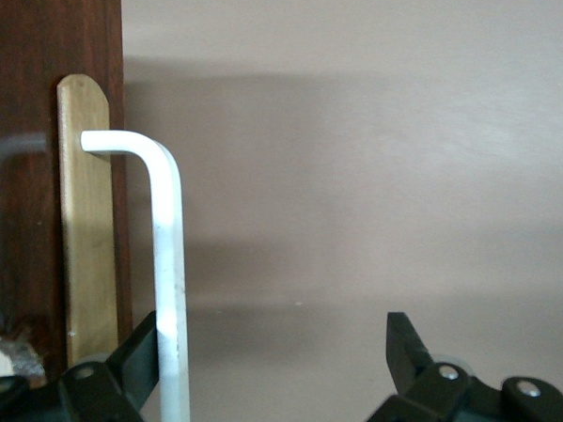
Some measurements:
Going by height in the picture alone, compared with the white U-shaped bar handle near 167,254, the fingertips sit lower.
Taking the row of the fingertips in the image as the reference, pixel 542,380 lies below it.
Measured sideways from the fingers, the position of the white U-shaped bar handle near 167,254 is 4 cm to the left.
